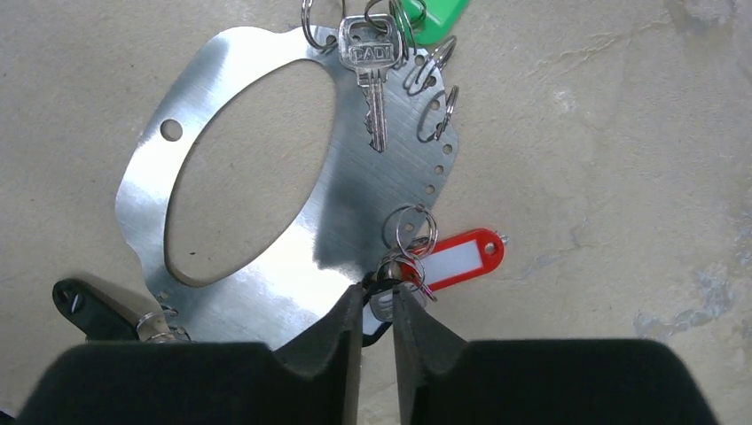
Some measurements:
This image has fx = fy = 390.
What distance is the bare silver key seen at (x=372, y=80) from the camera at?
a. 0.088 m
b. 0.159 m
b
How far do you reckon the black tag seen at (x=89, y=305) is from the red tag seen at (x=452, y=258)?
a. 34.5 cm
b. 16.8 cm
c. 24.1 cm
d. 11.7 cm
b
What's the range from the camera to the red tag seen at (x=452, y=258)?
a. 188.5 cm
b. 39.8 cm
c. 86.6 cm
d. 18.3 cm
d
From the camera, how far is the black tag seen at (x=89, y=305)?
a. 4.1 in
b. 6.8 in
b
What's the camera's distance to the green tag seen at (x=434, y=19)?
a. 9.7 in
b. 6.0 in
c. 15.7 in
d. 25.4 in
b
